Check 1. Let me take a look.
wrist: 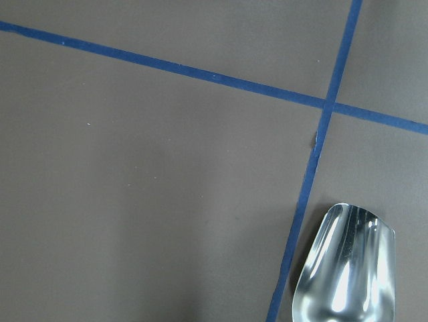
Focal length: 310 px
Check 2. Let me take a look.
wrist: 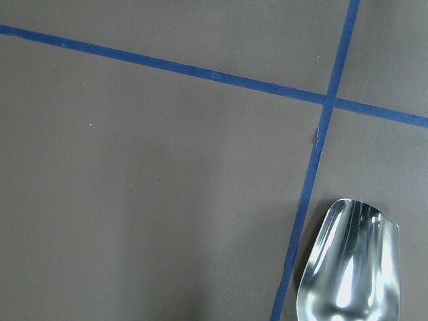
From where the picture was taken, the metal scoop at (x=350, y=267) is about 31.0 cm away.
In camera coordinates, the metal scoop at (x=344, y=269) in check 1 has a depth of 31.1 cm.
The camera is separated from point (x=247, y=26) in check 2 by 32.0 cm.
